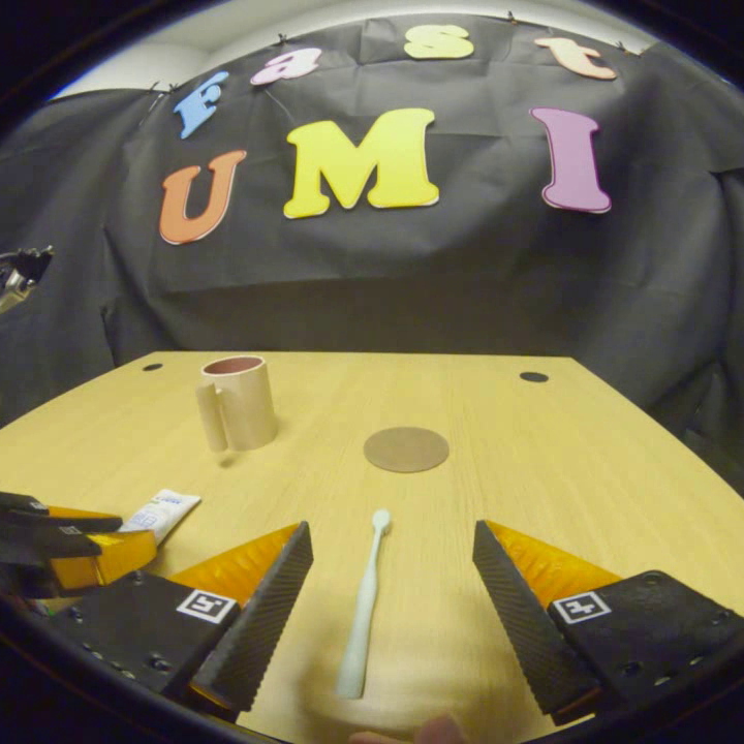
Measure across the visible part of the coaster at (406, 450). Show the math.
Real size ≈ 9.1 cm
Opposite edges: (364, 449), (448, 449)
Size in pixels = 448 - 364 = 84 px
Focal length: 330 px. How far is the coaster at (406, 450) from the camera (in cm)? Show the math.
Depth = focal length × real size / size in pixels = 330 × 9.1 / 84 = 35.8 cm
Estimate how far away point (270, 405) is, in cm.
35.8
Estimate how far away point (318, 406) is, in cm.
45.8
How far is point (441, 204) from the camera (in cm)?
58.3
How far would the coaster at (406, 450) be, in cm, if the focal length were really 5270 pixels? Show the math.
Depth = focal length × real size / size in pixels = 5270 × 9.1 / 84 = 570.9 cm
